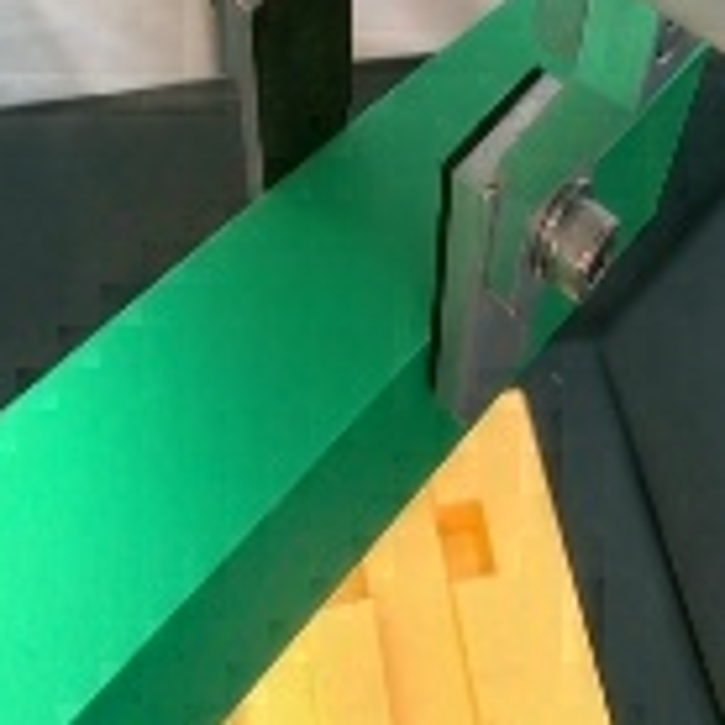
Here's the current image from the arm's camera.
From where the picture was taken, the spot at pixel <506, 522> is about 41cm away.
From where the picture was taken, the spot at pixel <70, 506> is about 12cm away.
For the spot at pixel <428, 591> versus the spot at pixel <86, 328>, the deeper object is the spot at pixel <86, 328>.
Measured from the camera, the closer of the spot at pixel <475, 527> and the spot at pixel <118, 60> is the spot at pixel <475, 527>.
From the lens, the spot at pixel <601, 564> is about 46cm away.
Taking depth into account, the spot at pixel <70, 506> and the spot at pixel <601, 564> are 39cm apart.
